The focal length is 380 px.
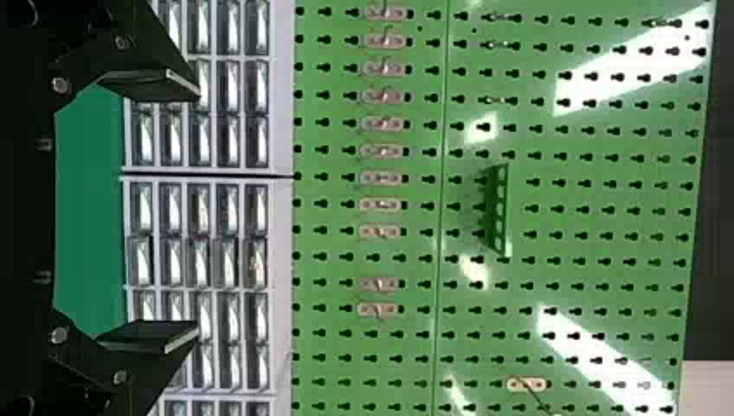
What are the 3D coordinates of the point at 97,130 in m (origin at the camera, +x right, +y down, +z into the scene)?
(-0.364, -0.108, 0.497)

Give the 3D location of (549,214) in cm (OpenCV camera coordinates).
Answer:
(34.3, 0.5, 70.7)

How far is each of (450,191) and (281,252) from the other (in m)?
0.327

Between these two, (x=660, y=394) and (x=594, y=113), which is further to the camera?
(x=660, y=394)

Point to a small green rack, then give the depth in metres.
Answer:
(497, 212), 0.664 metres

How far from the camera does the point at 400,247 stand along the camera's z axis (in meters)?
0.708

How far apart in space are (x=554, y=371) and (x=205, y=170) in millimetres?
736

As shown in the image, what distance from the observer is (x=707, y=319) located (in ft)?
2.644

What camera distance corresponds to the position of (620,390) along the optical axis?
2.412 ft

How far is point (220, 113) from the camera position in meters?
0.540

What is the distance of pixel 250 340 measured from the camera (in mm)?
561

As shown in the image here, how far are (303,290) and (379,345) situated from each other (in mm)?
182

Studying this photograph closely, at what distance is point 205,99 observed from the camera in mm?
533

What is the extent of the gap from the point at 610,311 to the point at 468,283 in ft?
0.942

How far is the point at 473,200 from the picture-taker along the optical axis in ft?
2.308

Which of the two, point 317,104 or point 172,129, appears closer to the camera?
point 172,129

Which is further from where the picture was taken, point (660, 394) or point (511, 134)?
point (660, 394)

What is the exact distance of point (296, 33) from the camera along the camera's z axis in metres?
0.677
